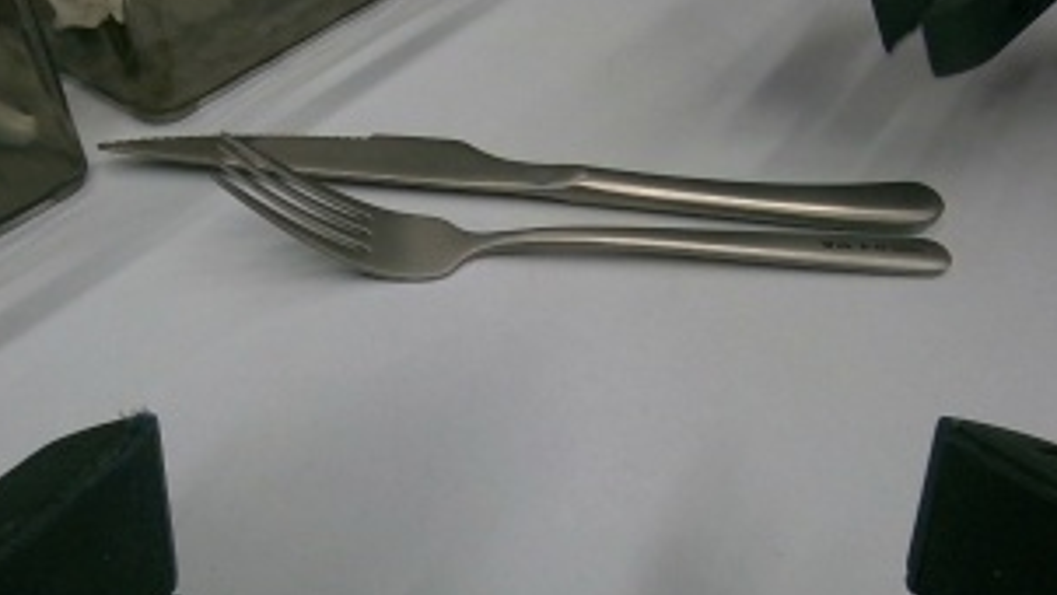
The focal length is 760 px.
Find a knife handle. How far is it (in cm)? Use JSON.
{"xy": [883, 208], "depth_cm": 21.3}
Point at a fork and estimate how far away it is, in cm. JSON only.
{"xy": [404, 246], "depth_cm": 19.1}
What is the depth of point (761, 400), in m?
0.175
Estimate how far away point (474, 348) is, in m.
0.177
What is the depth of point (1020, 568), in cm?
6.6
